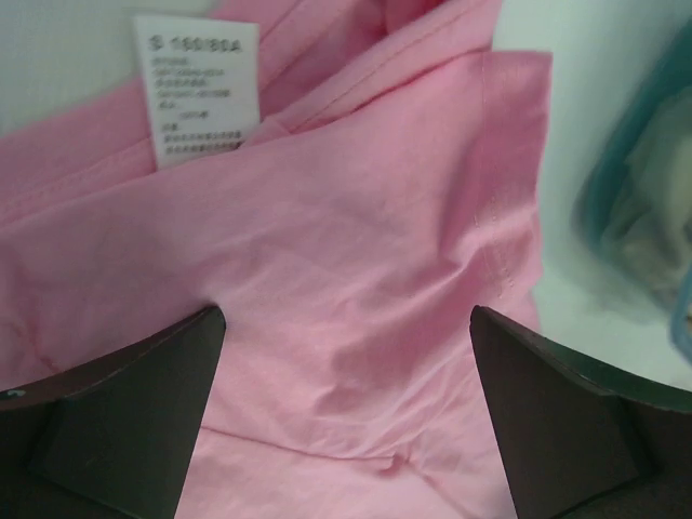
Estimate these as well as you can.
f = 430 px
Operator: Which is farther away in this picture, the white label at pixel <200, 88> or point <69, 391>? Tell me briefly.
Robot: Looks like the white label at pixel <200, 88>.
Operator: Is point <148, 225> at less than 71 millimetres from the camera? (yes/no)
Robot: no
Operator: What distance is point <421, 92> from the camera at? [millimetres] Tell me briefly.
Robot: About 148 millimetres from the camera.
Operator: how far is it point <134, 168> to the white label at pixel <200, 88>
[millimetres] Tell me briefly.
Robot: Just about 29 millimetres.
